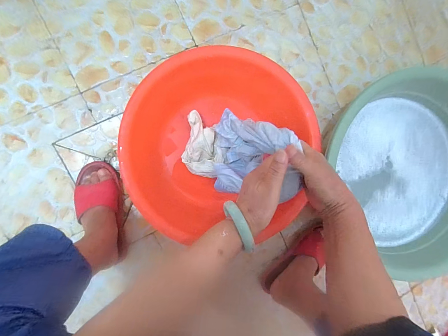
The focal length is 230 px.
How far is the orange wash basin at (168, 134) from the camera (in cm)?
53.8
